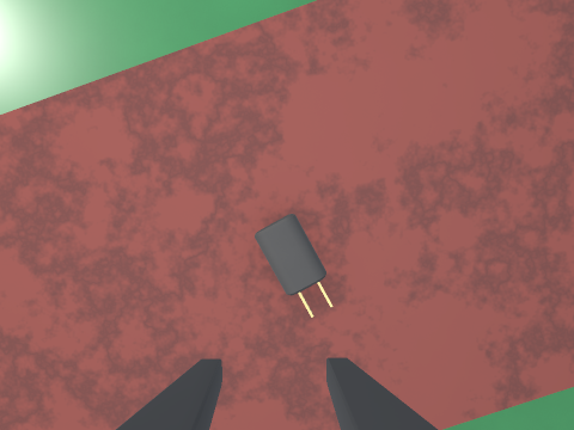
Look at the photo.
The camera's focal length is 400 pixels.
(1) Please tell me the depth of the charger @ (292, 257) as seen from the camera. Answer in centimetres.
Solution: About 23.0 centimetres.
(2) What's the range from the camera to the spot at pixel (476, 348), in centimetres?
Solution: About 25.3 centimetres.
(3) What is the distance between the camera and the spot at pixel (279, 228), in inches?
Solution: About 9.0 inches.
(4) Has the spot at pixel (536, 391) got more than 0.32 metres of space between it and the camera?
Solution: No.
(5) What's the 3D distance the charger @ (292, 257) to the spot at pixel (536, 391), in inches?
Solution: About 6.9 inches.
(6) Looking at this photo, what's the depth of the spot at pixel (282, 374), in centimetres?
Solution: About 25.1 centimetres.
